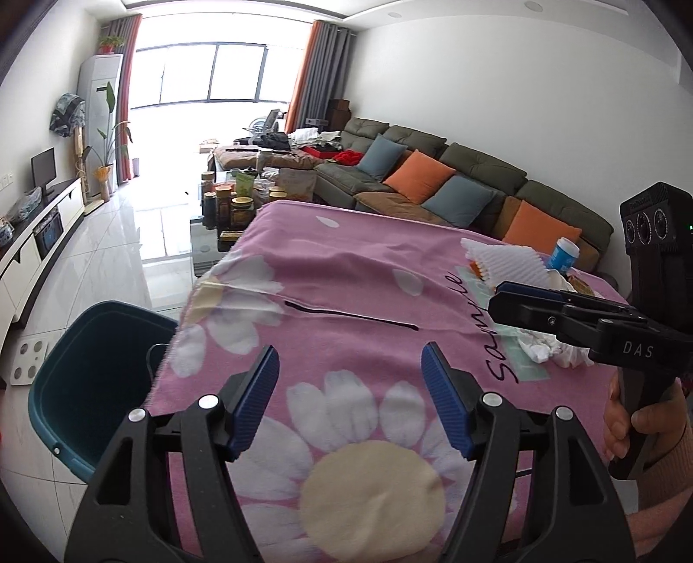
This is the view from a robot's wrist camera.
> Which is farther from the spot the photo was taken from, point (472, 425) or point (280, 91)?
point (280, 91)
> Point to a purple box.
no purple box visible
> At which pixel can you see the pink flowered cloth, and how far away, in cm?
(346, 294), 24 centimetres
